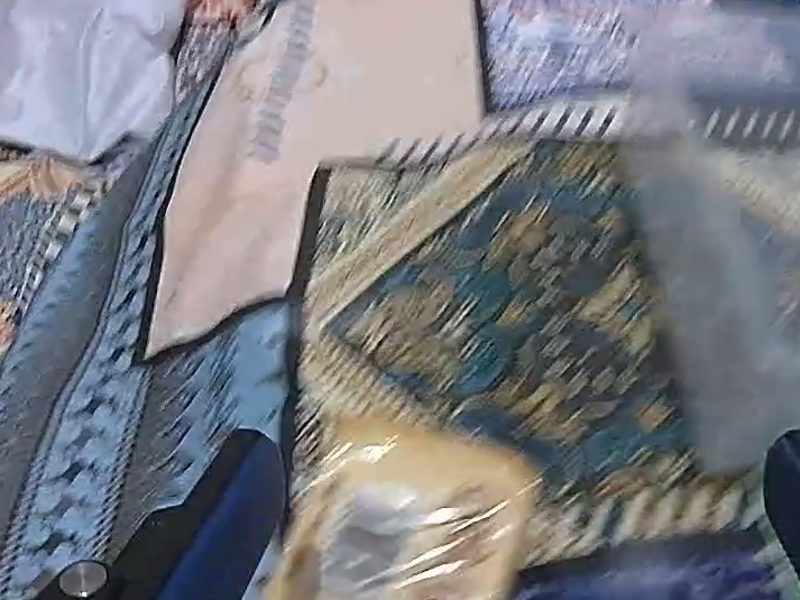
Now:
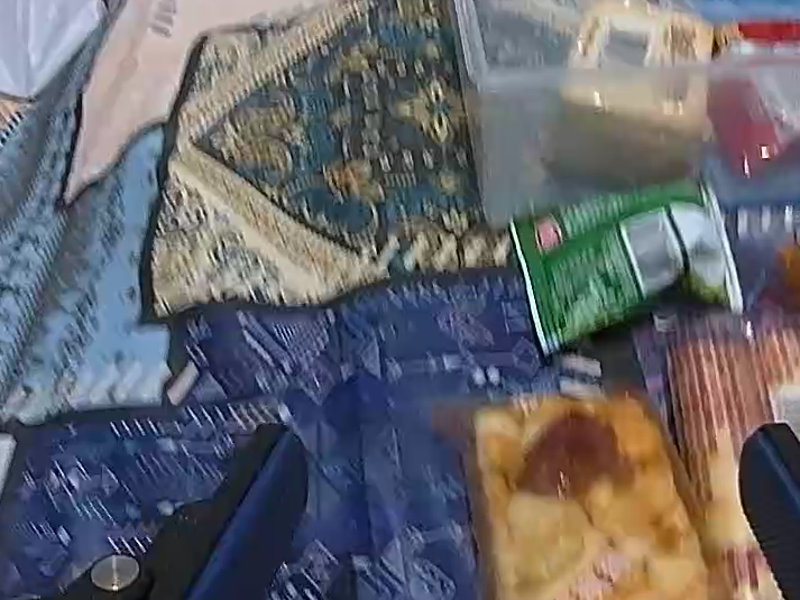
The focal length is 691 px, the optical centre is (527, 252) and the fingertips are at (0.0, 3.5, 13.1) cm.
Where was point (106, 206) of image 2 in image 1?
[210, 393]
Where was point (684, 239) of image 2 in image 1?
out of view
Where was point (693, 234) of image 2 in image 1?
out of view
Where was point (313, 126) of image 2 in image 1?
[479, 323]
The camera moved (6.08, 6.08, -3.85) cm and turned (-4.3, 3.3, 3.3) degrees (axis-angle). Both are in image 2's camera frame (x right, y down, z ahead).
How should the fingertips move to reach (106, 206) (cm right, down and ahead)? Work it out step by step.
In image 1: (210, 393)
Lens distortion: too large to triangulate
Depth ≈ 26.4 cm
Right of the camera ≈ -18.6 cm
Down from the camera ≈ -2.0 cm
Offset = (right, down, depth) - fingertips = (-18.6, -2.0, 26.4) - (0.0, 3.5, 13.1) = (-18.6, -5.5, 13.3) cm
Between the fingers? no
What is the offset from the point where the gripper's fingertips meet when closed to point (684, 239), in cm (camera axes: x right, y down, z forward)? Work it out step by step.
In image 1: out of view, so can't triangulate
Depth ≈ 20.5 cm
Right of the camera = (x - centre x) · depth / focal length = (684 - 527) · 20.5 / 691 = 4.7 cm
Down from the camera = (y - centre y) · depth / focal length = (239 - 252) · 20.5 / 691 = -0.4 cm
Offset = (right, down, depth) - fingertips = (4.7, -0.4, 20.5) - (0.0, 3.5, 13.1) = (4.7, -3.9, 7.4) cm
Between the fingers? no
